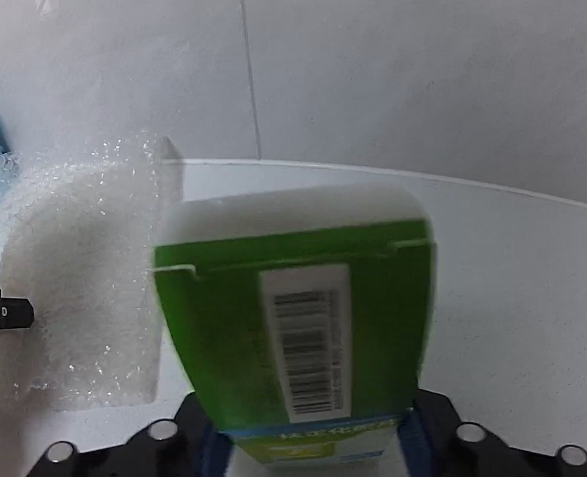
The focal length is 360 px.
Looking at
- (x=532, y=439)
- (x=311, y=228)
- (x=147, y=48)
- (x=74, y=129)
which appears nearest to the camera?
(x=311, y=228)

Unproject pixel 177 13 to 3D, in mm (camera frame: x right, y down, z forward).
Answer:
(-84, -160, 211)

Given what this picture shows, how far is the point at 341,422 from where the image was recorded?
0.08 m

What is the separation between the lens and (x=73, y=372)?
164 millimetres

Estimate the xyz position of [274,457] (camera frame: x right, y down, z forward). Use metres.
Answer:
(-0.007, 0.070, 0.102)

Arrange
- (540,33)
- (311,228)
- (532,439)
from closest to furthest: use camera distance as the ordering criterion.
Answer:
(311,228), (532,439), (540,33)

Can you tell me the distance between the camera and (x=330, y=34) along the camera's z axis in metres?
0.21

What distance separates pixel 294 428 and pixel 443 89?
222mm

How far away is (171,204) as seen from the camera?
0.851 feet

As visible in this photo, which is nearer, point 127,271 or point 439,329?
point 439,329

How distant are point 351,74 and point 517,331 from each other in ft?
0.62

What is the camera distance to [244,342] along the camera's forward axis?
0.06 m

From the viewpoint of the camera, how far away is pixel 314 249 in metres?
0.06

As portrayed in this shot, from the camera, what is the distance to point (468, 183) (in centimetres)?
25.5

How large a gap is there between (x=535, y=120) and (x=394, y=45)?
0.11m

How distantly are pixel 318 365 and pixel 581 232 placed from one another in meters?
0.26

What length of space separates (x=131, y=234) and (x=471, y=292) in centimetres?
22.1

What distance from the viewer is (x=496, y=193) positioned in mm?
246

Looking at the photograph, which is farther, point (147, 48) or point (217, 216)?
point (147, 48)

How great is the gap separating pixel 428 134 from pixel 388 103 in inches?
1.43

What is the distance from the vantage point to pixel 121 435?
141mm

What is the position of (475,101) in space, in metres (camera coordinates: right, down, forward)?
(0.120, -0.096, 0.212)
